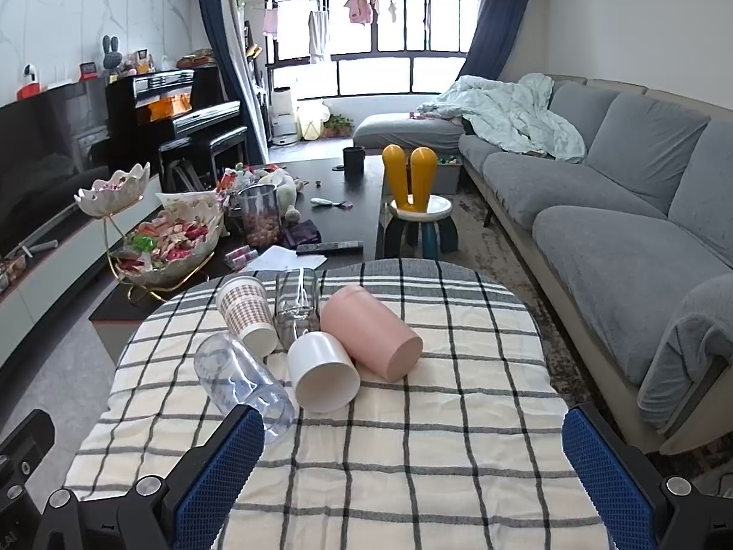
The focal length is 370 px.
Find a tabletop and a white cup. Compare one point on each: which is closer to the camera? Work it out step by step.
Tabletop: pixel (408, 520), depth: about 27.0 cm
White cup: pixel (324, 374), depth: about 34.0 cm
Depths: 27.0 < 34.0
Closer: tabletop
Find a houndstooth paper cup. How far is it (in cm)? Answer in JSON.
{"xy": [246, 314], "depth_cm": 41.0}
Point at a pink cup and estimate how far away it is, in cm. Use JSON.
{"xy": [372, 332], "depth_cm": 38.2}
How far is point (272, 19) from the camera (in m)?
2.976
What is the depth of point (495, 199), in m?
1.654
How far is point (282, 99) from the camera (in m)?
3.969
